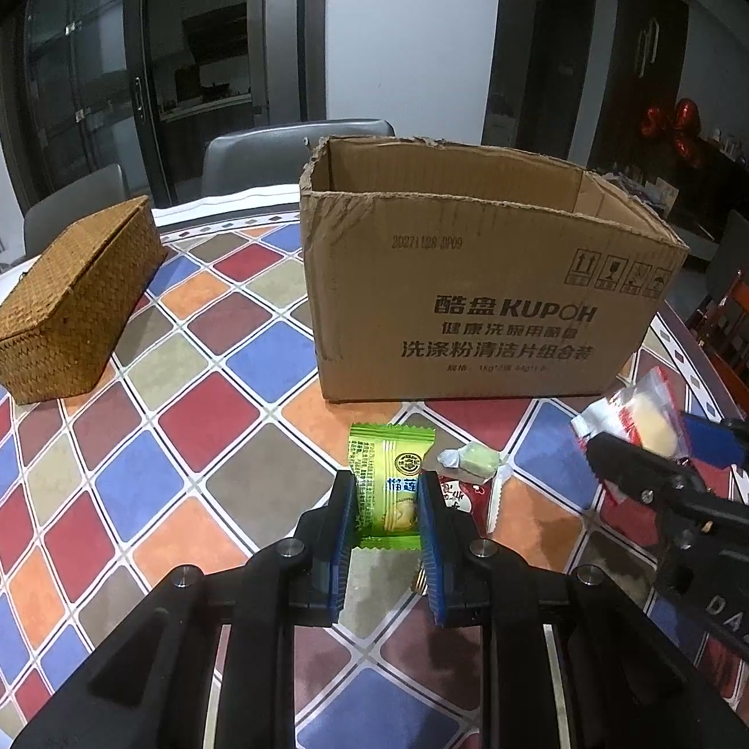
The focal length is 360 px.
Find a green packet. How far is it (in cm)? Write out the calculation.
Location: (385, 453)
Endpoints: (386, 548), (392, 425)
Size in pixels = sqrt((392 - 386)**2 + (548 - 425)**2) = 123 px
Physical size ~ 4.3 cm
Depth = focal length * physical size / size in pixels = 360 * 4.3 / 123 = 12.6 cm
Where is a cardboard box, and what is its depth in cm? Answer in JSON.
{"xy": [465, 271], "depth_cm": 16.6}
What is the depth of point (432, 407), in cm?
25.5
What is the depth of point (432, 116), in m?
1.012
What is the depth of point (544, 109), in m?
2.086
